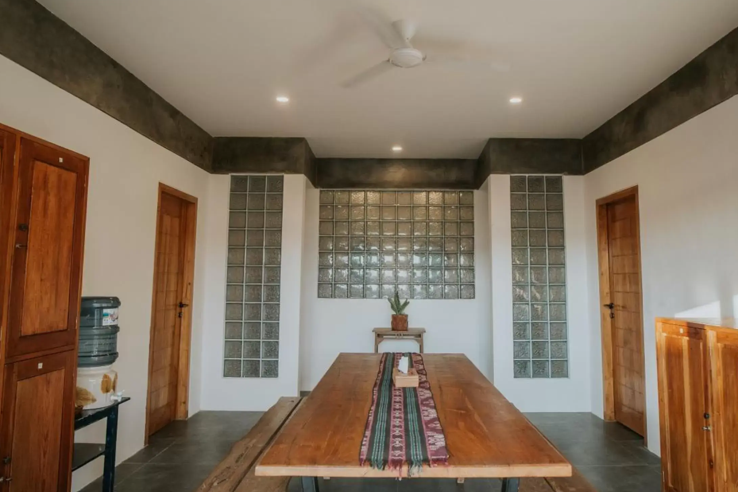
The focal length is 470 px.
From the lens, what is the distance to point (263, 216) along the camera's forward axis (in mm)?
5139

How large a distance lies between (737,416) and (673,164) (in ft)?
6.14

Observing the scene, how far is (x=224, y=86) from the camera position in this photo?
3.72 metres

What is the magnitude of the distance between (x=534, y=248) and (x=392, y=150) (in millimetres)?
1958

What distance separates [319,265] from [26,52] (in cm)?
373

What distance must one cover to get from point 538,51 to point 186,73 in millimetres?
2481

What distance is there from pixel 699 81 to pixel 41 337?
13.0 feet

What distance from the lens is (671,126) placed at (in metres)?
3.25

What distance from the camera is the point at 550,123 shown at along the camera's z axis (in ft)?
14.3

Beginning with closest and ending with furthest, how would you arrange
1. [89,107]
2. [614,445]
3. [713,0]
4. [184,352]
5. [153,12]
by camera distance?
[713,0]
[153,12]
[89,107]
[614,445]
[184,352]

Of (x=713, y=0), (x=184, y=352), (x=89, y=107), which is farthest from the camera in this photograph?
(x=184, y=352)

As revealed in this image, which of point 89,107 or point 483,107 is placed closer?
point 89,107

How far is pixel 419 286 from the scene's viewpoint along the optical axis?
5.78 m

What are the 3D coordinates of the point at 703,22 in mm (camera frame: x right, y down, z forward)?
(1895, -1266, 2455)

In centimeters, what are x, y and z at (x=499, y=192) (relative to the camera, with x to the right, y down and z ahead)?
(139, -57, 489)

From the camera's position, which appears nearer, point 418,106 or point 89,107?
point 89,107

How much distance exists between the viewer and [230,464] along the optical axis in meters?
2.32

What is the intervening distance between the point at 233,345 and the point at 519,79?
12.4ft

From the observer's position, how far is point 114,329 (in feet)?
9.96

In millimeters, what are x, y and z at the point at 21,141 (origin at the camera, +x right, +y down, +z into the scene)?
(-1442, -443, 2096)

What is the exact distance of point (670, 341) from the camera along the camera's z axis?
8.57ft

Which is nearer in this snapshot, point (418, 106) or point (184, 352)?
point (418, 106)

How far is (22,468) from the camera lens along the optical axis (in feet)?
7.08
